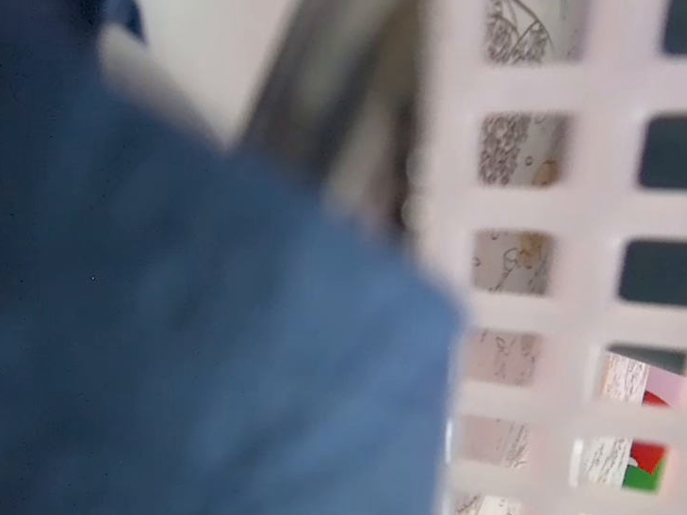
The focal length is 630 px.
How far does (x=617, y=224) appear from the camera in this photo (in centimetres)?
6.3

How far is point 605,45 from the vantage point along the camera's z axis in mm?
62

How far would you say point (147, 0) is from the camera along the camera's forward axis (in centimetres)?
6.8

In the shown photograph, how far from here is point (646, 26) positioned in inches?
2.40

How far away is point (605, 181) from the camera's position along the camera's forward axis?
63 millimetres
